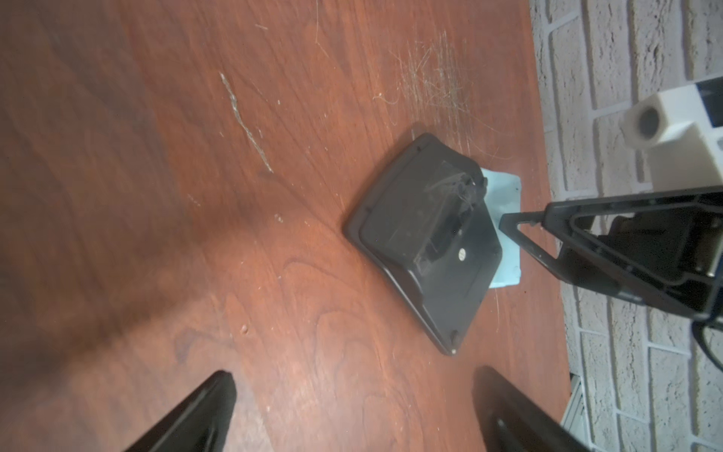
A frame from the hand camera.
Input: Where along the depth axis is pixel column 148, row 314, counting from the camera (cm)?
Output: 12 centimetres.
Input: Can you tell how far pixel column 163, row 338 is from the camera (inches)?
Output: 5 inches.
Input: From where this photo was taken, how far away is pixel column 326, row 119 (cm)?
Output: 18 centimetres.
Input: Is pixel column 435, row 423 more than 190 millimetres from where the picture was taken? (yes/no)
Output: Yes.
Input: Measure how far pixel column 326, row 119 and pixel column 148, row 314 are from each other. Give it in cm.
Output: 15 centimetres.
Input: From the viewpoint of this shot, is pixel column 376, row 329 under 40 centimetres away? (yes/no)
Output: Yes.
